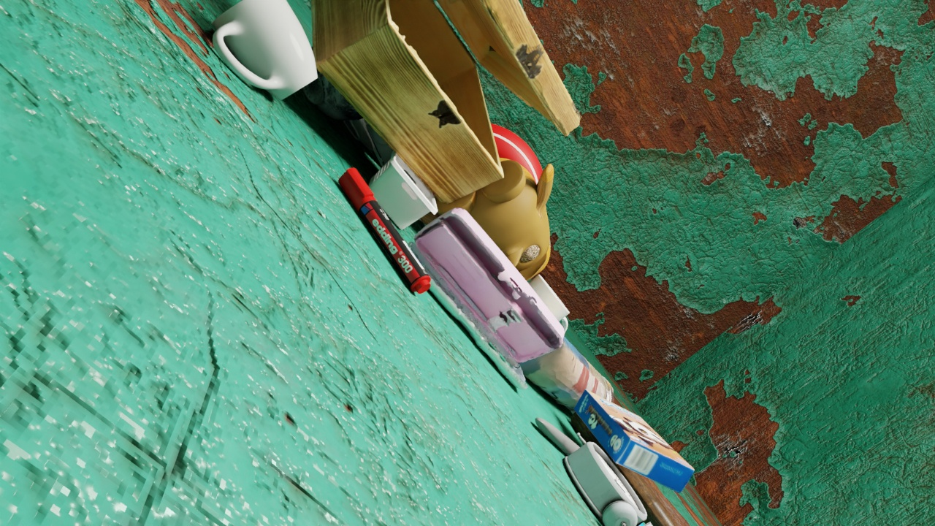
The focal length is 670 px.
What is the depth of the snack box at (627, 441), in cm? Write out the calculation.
Edges: (580, 396), (683, 489)
Physical size across the line of sight ≈ 16.2 cm
Size in pixels = √((683 - 580)² + (489 - 396)²) = 139 px
Depth = focal length × physical size / size in pixels = 670 × 16.2 / 139 = 78.1 cm
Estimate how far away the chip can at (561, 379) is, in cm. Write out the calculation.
Edges: (521, 364), (613, 399)
Physical size across the line of sight ≈ 13.5 cm
Size in pixels = √((613 - 521)² + (399 - 364)²) = 98 px
Depth = focal length × physical size / size in pixels = 670 × 13.5 / 98 = 92.3 cm
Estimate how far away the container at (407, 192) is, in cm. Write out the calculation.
Edges: (389, 160), (435, 213)
Physical size across the line of sight ≈ 8.8 cm
Size in pixels = √((435 - 389)² + (213 - 160)²) = 70 px
Depth = focal length × physical size / size in pixels = 670 × 8.8 / 70 = 84.2 cm
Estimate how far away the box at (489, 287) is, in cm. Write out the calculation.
Edges: (426, 224), (540, 357)
Physical size across the line of sight ≈ 18.9 cm
Size in pixels = √((540 - 426)² + (357 - 224)²) = 175 px
Depth = focal length × physical size / size in pixels = 670 × 18.9 / 175 = 72.4 cm
